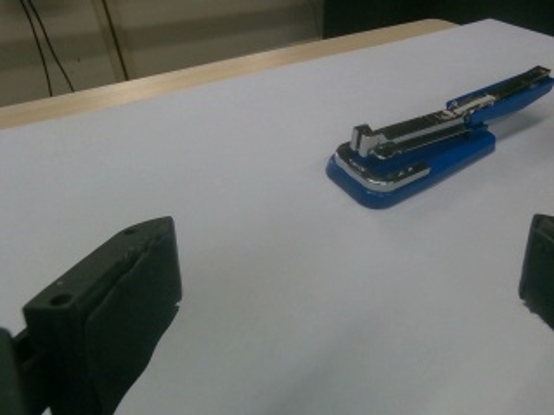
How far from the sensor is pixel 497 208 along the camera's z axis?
9.00 inches

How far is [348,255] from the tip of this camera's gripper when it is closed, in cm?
9.6

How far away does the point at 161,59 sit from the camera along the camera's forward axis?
1440 mm

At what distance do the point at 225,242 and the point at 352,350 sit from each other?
0.091 m

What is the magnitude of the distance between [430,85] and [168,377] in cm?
34.8

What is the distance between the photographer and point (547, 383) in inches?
5.81

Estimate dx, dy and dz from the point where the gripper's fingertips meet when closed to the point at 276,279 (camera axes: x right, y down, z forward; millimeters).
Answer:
(-20, 29, 82)

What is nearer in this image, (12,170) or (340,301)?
(340,301)

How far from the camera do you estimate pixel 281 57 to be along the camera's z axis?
48.4 centimetres

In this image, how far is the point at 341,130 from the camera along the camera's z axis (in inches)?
11.93

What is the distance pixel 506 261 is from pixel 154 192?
215 millimetres

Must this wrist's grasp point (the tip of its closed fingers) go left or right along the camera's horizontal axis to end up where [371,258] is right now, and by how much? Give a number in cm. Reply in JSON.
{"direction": "right", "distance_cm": 3.2}

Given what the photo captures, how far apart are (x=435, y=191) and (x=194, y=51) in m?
1.449

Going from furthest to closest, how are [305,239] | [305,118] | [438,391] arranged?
[305,118], [305,239], [438,391]

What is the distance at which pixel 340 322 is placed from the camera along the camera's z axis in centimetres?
17.4

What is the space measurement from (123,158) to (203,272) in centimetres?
12.7

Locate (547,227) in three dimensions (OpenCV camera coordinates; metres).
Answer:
(0.061, 0.004, 0.079)

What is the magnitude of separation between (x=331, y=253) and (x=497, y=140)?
18.8 centimetres

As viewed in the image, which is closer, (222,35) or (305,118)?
(305,118)

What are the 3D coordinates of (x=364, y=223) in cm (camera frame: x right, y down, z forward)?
(5.3, 1.0, 22.2)

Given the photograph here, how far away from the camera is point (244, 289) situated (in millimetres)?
190

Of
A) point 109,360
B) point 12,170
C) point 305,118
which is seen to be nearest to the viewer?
point 109,360

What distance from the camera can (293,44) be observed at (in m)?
1.701

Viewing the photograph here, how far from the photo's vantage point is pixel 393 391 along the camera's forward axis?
0.149m

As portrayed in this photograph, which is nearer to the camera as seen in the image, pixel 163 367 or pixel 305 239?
pixel 163 367

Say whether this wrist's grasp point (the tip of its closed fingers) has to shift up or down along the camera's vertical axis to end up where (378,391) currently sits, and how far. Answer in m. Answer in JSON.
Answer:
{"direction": "down", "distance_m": 0.068}

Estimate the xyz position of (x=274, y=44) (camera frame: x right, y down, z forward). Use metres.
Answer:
(-0.007, -0.725, 1.670)
